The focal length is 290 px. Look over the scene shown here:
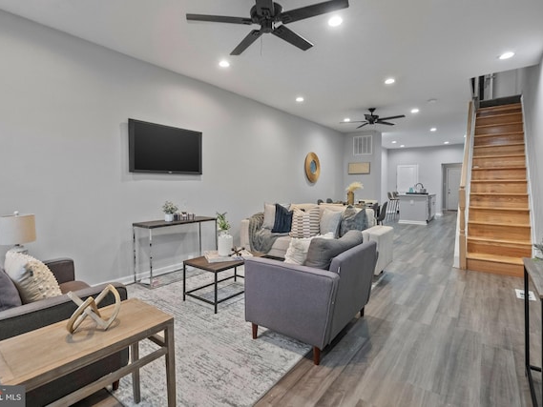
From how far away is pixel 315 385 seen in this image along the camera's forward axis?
1931mm

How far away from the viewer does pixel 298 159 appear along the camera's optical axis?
7131mm

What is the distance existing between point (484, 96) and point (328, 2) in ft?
26.6

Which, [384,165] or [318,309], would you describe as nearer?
[318,309]

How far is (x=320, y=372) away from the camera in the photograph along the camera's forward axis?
81.5 inches

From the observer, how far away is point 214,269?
9.51 feet

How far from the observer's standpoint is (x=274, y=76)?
177 inches

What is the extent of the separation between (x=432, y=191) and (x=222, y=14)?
11.6 meters

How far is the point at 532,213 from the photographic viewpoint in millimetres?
4573

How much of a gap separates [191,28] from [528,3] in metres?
3.25

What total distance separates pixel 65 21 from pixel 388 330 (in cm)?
438

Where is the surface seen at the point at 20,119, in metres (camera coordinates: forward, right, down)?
(2.88, -2.52, -0.84)

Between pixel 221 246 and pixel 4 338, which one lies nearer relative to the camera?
pixel 4 338

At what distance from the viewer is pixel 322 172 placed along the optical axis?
8.17 meters

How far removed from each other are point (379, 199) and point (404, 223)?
45.5 inches

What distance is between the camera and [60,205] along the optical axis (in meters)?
3.18

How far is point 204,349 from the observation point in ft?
7.66

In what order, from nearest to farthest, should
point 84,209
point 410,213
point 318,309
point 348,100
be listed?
point 318,309, point 84,209, point 348,100, point 410,213

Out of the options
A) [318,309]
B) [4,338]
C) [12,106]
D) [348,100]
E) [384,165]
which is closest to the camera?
[4,338]

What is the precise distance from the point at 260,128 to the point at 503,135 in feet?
15.9

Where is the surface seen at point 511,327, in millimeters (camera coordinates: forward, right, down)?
(2747, 2196, 1138)

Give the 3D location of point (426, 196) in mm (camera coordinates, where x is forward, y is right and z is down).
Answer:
(9026, 4688, -205)

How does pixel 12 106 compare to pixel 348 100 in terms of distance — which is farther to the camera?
pixel 348 100
